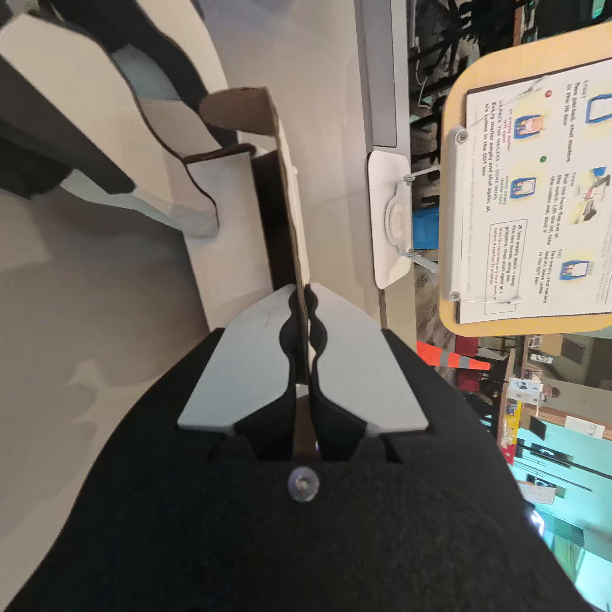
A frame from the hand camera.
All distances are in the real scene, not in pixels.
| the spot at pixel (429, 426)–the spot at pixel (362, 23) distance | 51 cm |
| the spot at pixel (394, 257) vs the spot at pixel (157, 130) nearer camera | The spot at pixel (157, 130) |
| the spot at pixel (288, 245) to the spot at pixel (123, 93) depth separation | 5 cm |
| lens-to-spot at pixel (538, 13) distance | 155 cm |
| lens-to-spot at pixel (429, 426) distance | 6 cm |
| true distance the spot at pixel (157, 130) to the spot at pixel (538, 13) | 261 cm |
